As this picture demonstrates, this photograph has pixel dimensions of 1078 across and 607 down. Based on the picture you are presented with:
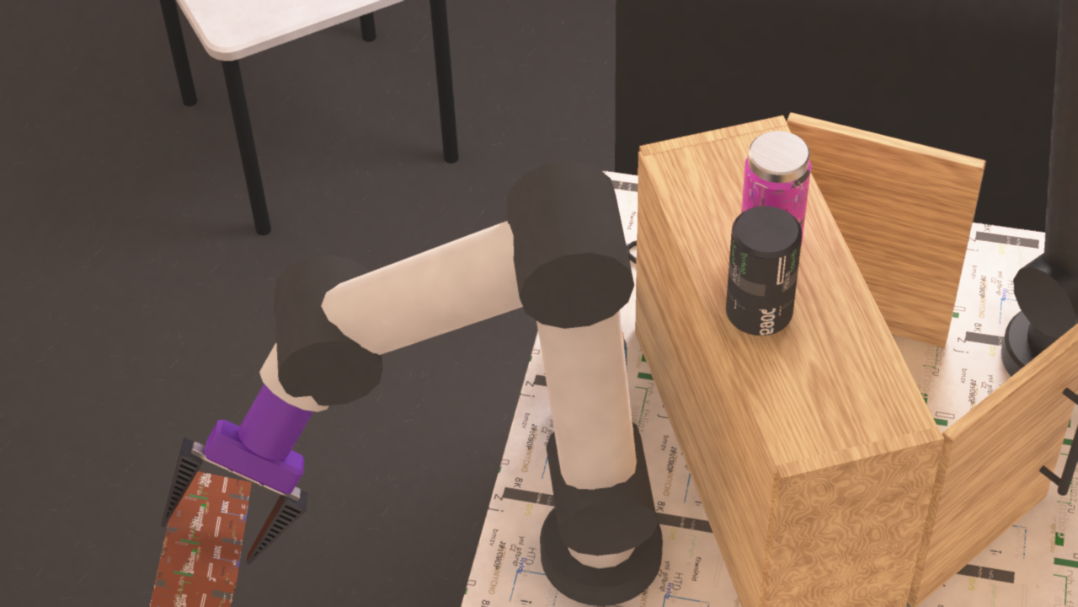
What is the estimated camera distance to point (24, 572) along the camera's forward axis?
3118 mm

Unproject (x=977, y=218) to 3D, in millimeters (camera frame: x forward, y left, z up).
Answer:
(2776, -621, 120)

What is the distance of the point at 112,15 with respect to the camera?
3962mm

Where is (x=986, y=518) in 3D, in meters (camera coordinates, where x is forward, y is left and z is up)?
(2.033, -0.465, -0.223)

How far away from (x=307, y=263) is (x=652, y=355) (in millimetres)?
500

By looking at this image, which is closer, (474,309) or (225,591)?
(474,309)

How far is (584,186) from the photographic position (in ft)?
5.56

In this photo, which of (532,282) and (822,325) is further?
(822,325)

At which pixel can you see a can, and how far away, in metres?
(763, 270), 1.826 metres

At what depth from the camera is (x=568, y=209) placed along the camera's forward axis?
1674mm

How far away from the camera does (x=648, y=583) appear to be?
2.07 meters

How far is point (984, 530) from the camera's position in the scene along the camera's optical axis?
2.05 metres

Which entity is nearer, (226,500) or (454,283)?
(454,283)

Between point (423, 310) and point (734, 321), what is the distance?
321 millimetres

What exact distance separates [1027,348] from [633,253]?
0.48 meters

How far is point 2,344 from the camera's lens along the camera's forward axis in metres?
3.42

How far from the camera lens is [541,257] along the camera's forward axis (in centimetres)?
165.1

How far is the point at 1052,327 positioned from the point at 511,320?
1418 mm
